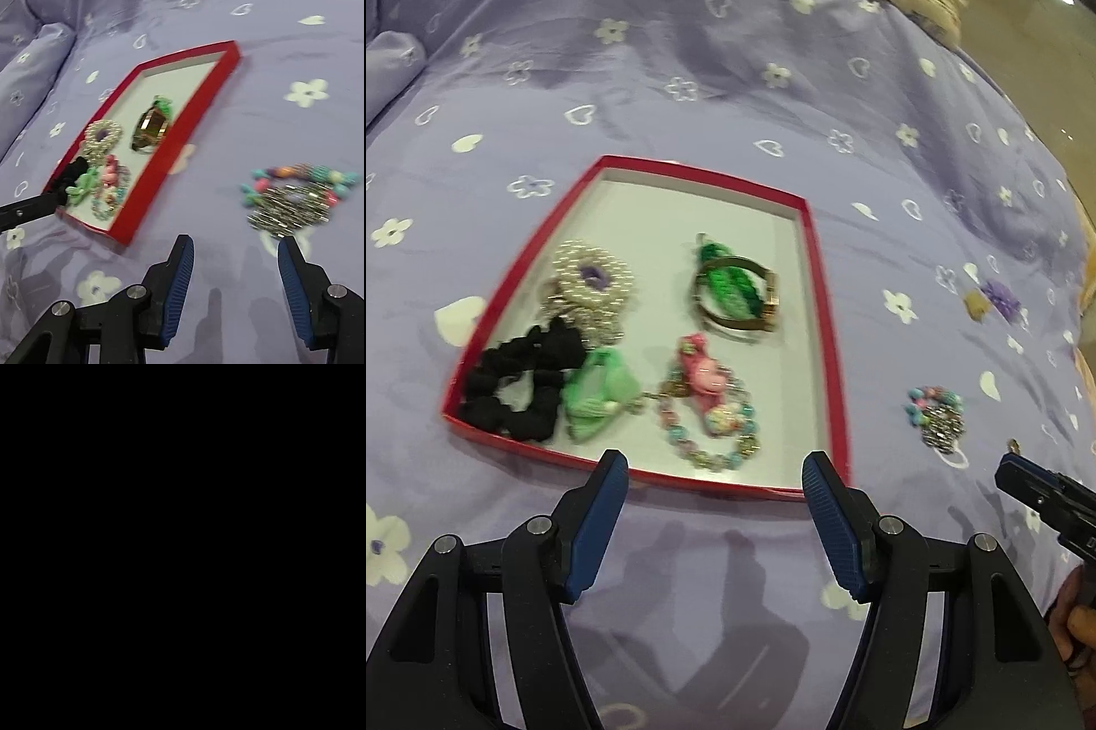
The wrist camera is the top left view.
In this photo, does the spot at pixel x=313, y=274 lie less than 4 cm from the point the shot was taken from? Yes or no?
no
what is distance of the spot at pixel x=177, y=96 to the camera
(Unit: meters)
0.346 m
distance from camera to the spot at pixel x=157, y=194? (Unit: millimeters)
246 mm
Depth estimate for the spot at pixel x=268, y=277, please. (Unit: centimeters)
14.7 cm
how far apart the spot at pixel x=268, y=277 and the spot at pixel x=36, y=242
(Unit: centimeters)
30.8 cm
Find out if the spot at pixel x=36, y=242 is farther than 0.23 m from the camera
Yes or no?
yes
